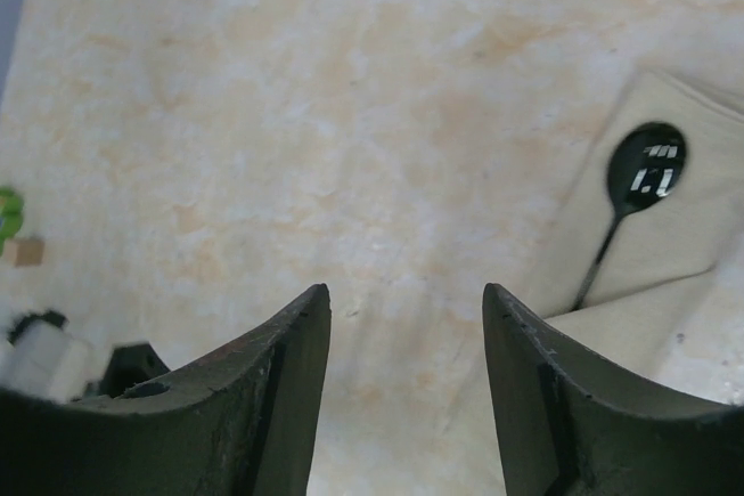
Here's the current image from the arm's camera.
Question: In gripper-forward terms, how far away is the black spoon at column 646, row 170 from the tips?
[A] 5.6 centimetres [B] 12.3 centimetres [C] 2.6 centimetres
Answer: B

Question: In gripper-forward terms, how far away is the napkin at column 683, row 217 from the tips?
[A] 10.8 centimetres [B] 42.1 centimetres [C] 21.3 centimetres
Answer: A

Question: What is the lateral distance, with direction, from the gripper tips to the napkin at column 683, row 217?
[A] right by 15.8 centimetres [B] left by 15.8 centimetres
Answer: A

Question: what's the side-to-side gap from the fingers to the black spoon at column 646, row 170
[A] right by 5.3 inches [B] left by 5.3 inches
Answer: A

